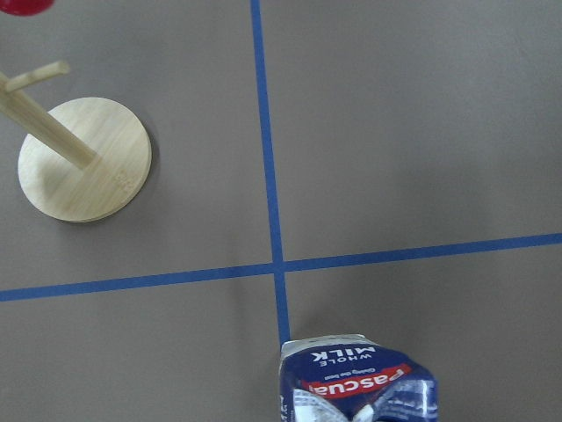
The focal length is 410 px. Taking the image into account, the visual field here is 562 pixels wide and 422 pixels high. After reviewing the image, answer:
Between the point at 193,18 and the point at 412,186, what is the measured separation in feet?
0.963

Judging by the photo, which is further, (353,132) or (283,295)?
(353,132)

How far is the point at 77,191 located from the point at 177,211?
96mm

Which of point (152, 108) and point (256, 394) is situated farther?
point (152, 108)

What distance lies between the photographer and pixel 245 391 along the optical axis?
1.179ft

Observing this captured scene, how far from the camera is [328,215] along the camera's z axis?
1.288 ft

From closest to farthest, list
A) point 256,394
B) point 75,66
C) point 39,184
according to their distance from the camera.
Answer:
point 256,394
point 39,184
point 75,66

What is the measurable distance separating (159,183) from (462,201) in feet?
0.969

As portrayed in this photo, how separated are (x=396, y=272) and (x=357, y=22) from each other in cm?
26.8

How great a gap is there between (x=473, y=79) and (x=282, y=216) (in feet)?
0.805

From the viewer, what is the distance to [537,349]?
363mm

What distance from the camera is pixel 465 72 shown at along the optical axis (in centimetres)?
42.4

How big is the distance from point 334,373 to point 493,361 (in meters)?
0.218

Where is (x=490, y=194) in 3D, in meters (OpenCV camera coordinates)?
(0.202, -0.018, 0.395)

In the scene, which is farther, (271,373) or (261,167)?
(261,167)

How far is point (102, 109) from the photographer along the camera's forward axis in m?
0.408

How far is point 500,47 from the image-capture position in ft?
1.412

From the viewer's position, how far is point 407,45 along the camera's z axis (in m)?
0.432

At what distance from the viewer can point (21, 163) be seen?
39.8 cm

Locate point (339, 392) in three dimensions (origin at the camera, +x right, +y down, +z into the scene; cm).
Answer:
(2.9, 8.9, 20.3)

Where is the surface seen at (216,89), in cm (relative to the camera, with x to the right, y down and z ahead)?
(-6.7, -12.9, 42.4)

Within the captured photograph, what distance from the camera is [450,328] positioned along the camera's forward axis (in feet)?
1.208

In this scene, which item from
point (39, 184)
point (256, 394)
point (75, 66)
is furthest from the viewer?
point (75, 66)
